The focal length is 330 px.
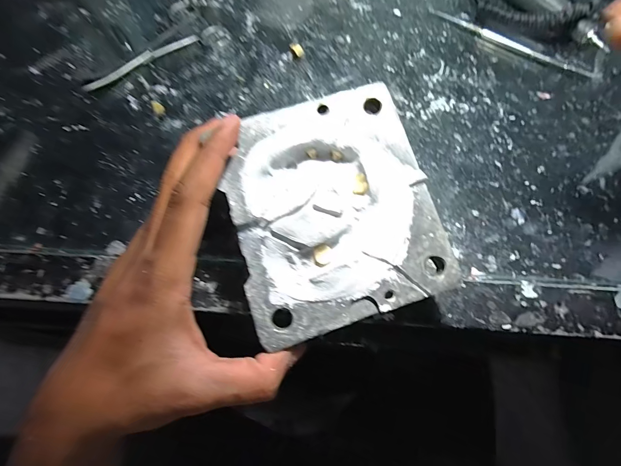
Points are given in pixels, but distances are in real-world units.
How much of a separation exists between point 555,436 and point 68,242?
1206 mm

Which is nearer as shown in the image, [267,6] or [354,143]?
[354,143]

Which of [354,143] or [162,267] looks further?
[354,143]

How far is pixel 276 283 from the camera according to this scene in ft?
0.58

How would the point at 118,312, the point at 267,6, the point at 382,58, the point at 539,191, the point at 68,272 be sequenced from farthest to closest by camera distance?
the point at 267,6 → the point at 382,58 → the point at 539,191 → the point at 68,272 → the point at 118,312

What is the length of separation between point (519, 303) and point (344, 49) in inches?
10.19

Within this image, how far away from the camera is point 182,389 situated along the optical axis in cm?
15.3

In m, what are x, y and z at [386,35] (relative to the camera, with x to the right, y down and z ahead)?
(0.073, -0.190, 0.316)

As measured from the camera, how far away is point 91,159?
254 mm

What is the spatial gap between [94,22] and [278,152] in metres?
0.29

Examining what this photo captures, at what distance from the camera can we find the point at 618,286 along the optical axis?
0.22 meters

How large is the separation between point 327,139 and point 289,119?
2.6 centimetres

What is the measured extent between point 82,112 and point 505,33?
38.8 cm

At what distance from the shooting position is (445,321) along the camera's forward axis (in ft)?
0.69

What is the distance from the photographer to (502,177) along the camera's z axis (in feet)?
0.83

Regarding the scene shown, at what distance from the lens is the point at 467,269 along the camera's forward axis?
223mm

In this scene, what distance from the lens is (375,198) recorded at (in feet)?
0.61

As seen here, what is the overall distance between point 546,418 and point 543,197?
997mm

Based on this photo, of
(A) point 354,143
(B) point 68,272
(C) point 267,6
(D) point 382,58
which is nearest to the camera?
(A) point 354,143

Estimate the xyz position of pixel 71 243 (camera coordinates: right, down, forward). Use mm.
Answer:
(-170, 7, 233)

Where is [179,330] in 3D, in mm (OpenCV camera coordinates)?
(-64, 48, 161)

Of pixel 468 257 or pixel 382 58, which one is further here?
pixel 382 58

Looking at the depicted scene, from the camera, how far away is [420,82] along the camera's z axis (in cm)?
29.1
